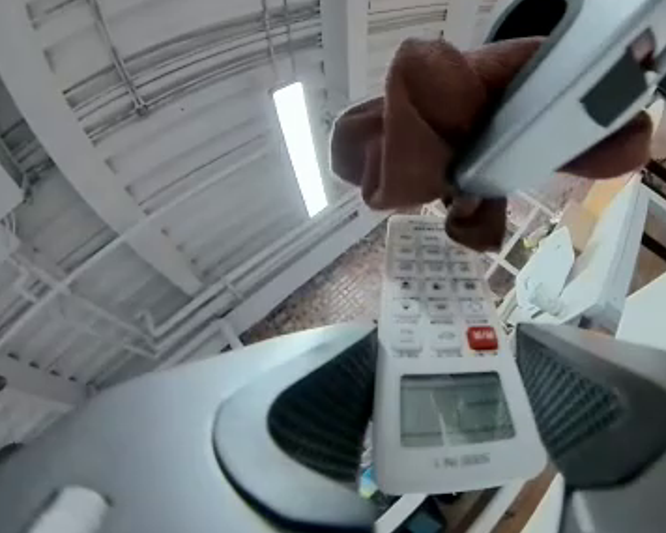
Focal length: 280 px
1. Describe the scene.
A gripper holds a white remote control between its two jaws, while a hand holding a white and grey object reaches in from the upper right. Behind them is a white ceiling with beams, pipes and a bright light fixture. A brick wall and some cluttered white furniture are also visible.
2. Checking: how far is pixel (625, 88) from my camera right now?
0.040 metres.
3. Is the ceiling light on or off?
The ceiling light is on.
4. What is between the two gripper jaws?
It is a white remote control with a grey screen and a red button.
